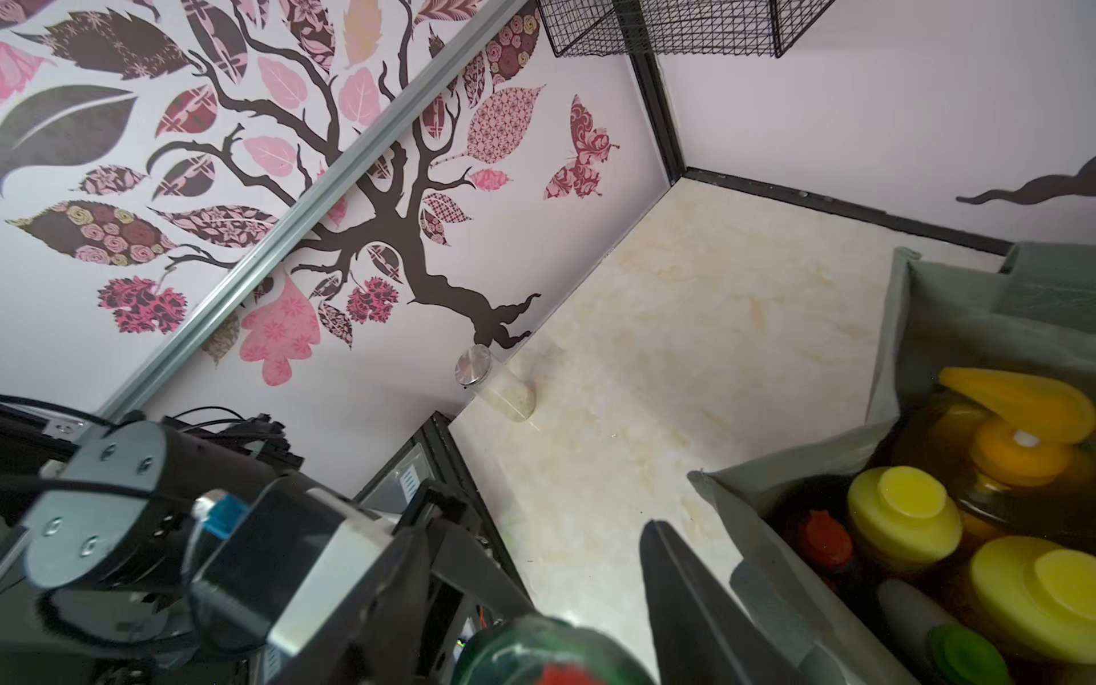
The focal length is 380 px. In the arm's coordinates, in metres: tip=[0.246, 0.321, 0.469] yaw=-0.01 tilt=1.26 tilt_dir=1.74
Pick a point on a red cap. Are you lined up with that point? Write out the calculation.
Red cap: at (823, 536)
Going straight down, the gripper lands at: (753, 675)
Offset right in the picture ≈ 0.087 m
Offset up in the picture ≈ 0.058 m
Picture right, in the arm's axes = (cos(yaw), sin(yaw)) = (cos(-0.01), sin(-0.01)) = (1.000, -0.010)
Picture up, in the arm's axes = (-sin(yaw), cos(yaw)) = (0.010, 1.000)
Move = offset right × picture right + offset up × picture up = 0.087 × (1.000, -0.010) + 0.058 × (0.010, 1.000) = (0.088, 0.057) m
Goal = tip + move = (0.246, 0.321) + (0.088, 0.057) = (0.334, 0.378) m
Length of the move = √(0.088² + 0.057²) = 0.105 m
Lined up (within 0.02 m)? 0.105 ≥ 0.02, so no
